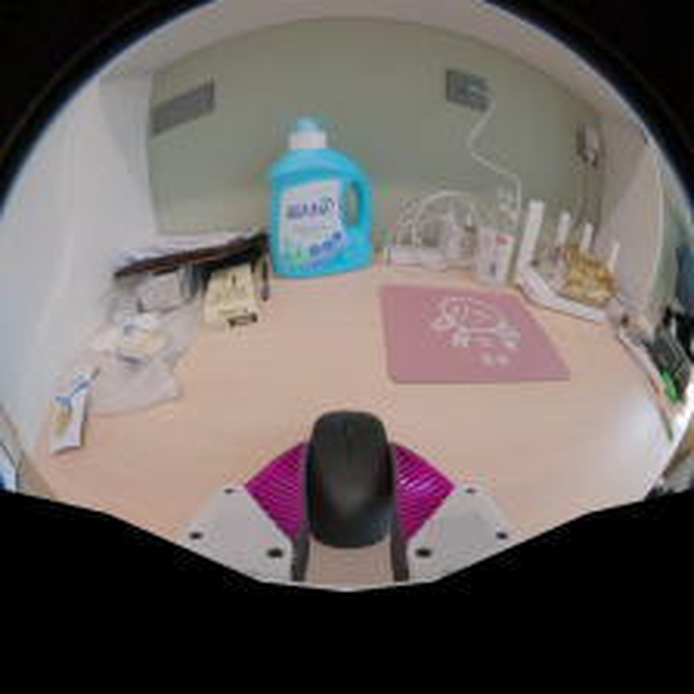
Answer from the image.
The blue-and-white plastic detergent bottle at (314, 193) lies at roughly 36.2 centimetres from the camera.
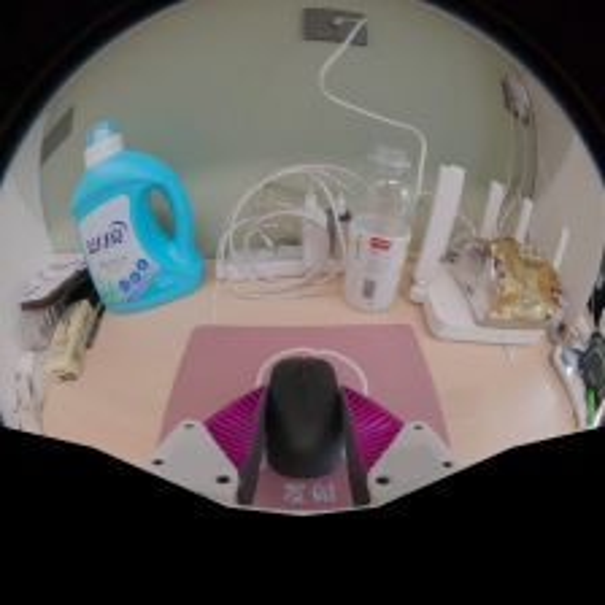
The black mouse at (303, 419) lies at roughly 12.5 centimetres from the camera.
